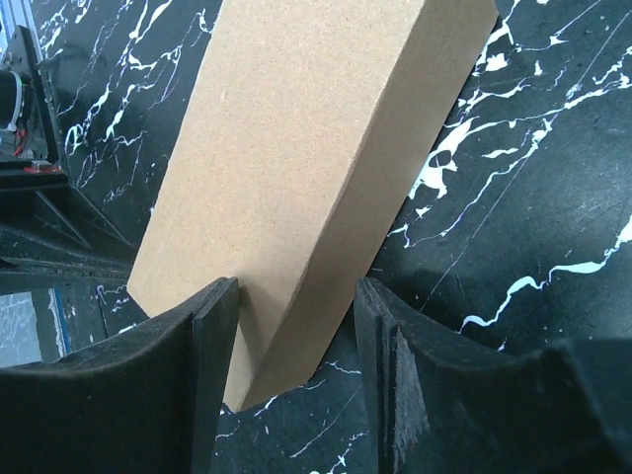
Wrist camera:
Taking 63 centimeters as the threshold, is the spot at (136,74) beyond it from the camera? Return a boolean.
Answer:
False
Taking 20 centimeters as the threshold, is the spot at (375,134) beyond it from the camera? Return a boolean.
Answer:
False
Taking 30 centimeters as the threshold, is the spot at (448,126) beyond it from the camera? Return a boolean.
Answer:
False
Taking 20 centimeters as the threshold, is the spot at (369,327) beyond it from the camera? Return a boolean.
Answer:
False
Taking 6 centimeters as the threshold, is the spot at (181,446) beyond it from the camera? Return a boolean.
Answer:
True
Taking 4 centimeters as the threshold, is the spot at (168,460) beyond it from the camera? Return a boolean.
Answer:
True
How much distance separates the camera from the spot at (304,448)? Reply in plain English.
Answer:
The depth is 19.3 centimeters.
